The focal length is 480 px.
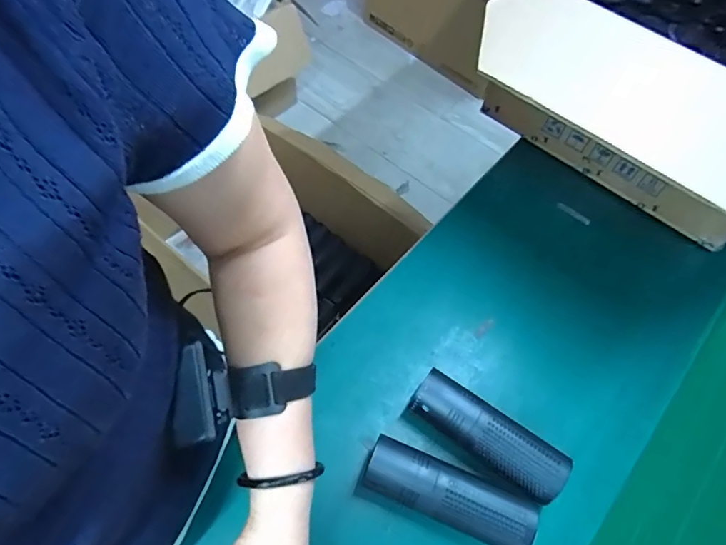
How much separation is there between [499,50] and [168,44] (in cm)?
61.4

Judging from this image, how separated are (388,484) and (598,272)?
0.413m

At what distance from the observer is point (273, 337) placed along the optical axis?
0.326 meters

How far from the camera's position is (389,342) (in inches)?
22.79

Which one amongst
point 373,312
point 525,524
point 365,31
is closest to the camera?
point 525,524

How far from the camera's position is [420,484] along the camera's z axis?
0.465 meters

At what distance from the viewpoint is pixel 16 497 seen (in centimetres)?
16.4

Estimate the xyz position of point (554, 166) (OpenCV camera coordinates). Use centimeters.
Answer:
(29.0, -16.1, 74.8)

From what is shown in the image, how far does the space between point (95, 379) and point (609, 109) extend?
68.9 cm

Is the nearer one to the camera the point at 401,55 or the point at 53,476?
the point at 53,476

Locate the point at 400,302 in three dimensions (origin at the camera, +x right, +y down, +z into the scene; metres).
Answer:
(0.047, 0.038, 0.608)

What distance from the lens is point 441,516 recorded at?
466mm

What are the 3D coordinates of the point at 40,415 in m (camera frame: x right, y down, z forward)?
(-0.112, 0.050, 0.162)

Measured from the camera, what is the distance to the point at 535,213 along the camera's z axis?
27.48 inches

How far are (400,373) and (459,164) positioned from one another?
121.8 cm

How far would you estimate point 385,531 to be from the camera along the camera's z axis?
1.582ft

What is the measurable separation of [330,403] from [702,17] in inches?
35.85

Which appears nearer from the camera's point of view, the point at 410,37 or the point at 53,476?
the point at 53,476

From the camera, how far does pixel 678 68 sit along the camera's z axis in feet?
1.809

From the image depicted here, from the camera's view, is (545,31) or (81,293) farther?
(545,31)

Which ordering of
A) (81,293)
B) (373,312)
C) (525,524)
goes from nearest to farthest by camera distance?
(81,293) < (525,524) < (373,312)

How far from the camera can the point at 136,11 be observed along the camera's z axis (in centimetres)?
17.8

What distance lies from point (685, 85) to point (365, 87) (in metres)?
1.445
